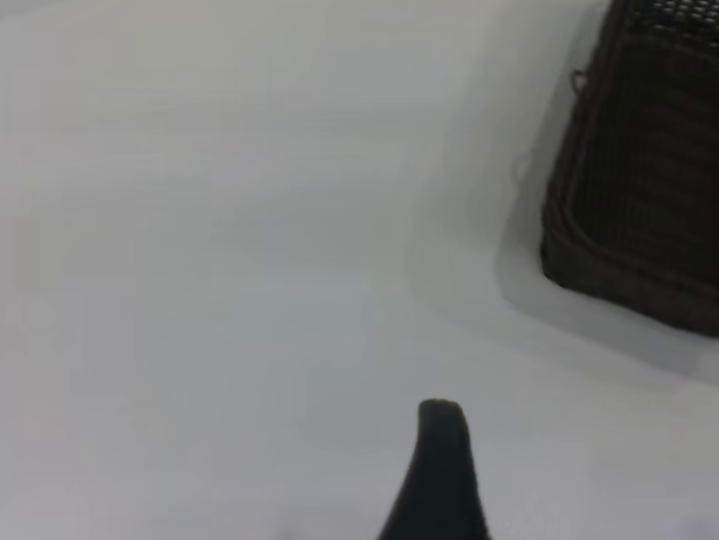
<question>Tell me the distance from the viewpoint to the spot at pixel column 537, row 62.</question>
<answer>594 millimetres</answer>
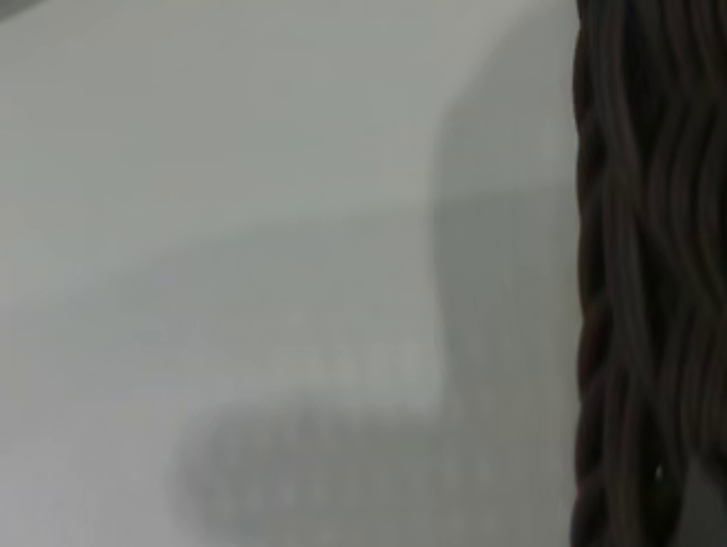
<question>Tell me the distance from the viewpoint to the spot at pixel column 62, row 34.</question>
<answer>331 millimetres</answer>
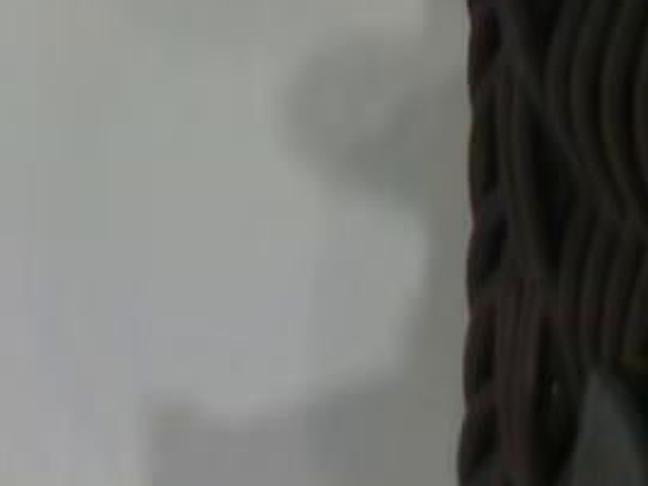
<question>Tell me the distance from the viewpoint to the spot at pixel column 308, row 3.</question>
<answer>278 millimetres</answer>
